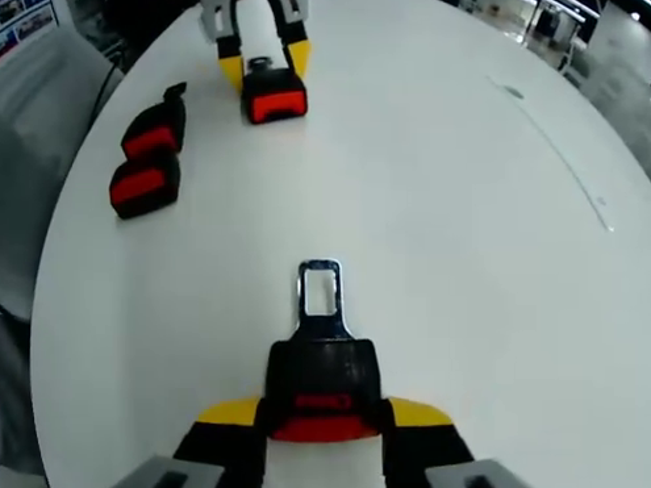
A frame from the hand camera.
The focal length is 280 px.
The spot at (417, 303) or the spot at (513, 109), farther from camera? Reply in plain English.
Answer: The spot at (513, 109), by depth.
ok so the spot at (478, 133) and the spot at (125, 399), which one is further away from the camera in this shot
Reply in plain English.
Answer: The spot at (478, 133) is the more distant one.
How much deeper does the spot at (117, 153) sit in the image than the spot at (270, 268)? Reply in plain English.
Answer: I'd say 5.5 cm.
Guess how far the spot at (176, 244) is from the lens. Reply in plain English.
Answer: That's 15.8 cm.
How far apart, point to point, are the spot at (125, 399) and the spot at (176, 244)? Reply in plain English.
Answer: Roughly 10.1 cm.
